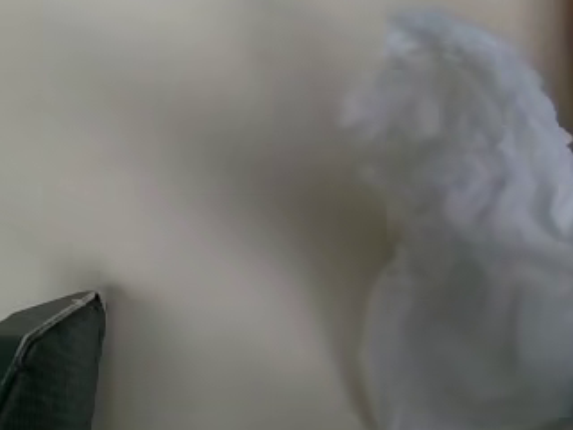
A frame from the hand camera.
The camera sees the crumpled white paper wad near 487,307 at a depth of 3.3 inches.
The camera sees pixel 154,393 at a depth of 4.0 inches.
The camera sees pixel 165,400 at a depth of 4.0 inches.
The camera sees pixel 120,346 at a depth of 4.1 inches.
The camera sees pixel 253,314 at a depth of 4.4 inches.
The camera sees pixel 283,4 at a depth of 5.3 inches.
